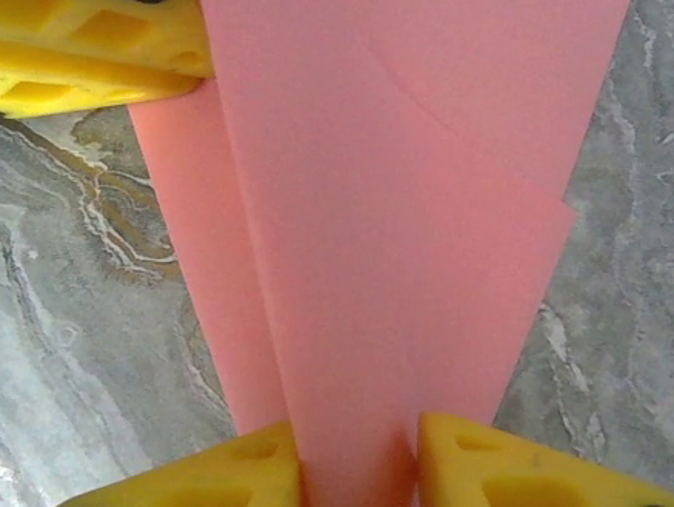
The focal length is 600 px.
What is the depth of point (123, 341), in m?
0.109
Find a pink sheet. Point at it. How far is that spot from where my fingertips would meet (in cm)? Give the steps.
Where the fingertips would meet: at (368, 445), depth: about 9.3 cm
Pink sheet: at (416, 8), depth: about 12.6 cm
Ahead = object depth - fingertip depth = 12.6 - 9.3 = 3.3 cm
Right of the fingertips: about 1.0 cm
Down from the fingertips: about -7.9 cm
Total distance = sqrt(ahead^2 + right^2 + down^2) = sqrt(3.3^2 + 1.0^2 + (-7.9)^2) = 8.6 cm
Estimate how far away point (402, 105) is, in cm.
12.2
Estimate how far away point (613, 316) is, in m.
0.107
